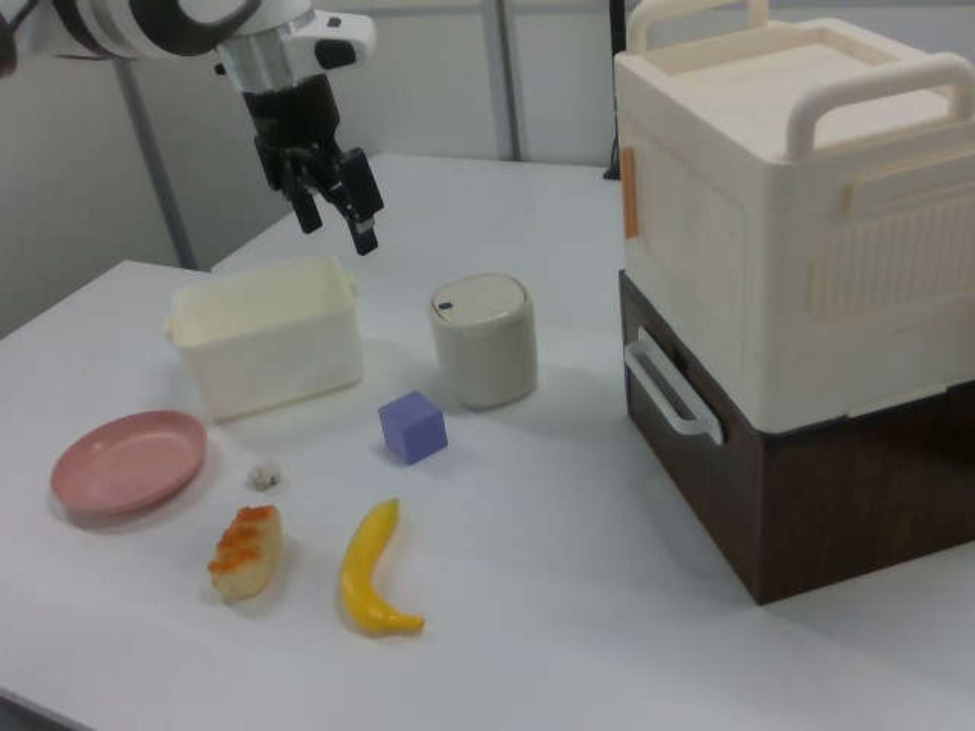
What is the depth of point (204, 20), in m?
0.673
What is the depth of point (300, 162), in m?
0.851
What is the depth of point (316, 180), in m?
0.838
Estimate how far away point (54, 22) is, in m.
0.703
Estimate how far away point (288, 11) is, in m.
0.750
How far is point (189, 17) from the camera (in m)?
0.664
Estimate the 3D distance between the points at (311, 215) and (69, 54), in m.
0.269
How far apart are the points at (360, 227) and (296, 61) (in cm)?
15.8
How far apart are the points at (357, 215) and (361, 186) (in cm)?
2.7
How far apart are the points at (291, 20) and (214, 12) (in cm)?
8.9
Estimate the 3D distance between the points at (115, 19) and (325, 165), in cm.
21.3
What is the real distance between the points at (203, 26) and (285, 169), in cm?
20.1
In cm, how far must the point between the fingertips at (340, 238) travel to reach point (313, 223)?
4.4
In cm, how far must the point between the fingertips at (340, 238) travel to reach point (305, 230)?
4.5
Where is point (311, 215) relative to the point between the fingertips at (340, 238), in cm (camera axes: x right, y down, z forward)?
-3.2, -2.6, 2.0
